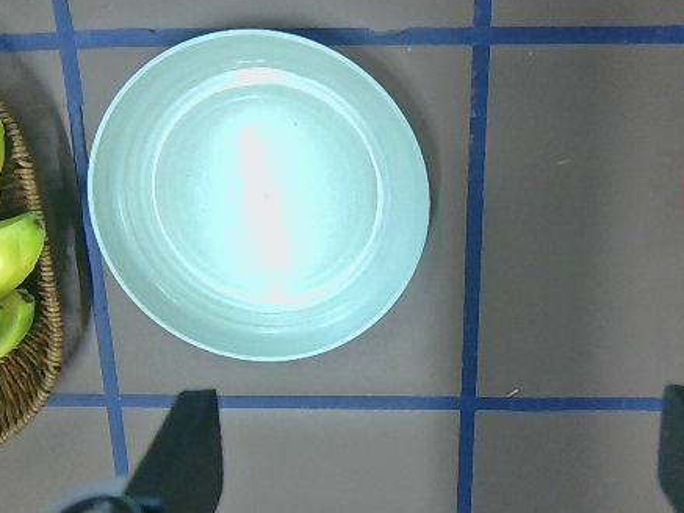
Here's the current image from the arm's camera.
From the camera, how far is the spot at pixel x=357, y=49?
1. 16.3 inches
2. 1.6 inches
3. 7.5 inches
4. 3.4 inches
1. 16.3 inches
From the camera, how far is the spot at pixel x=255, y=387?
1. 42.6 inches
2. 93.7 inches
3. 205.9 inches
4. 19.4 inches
4. 19.4 inches
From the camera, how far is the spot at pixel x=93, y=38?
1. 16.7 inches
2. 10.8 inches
1. 16.7 inches
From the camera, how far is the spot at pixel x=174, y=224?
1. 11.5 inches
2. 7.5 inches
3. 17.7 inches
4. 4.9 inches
3. 17.7 inches
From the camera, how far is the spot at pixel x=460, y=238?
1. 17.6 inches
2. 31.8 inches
1. 17.6 inches
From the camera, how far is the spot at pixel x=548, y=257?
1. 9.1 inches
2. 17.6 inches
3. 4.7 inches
2. 17.6 inches
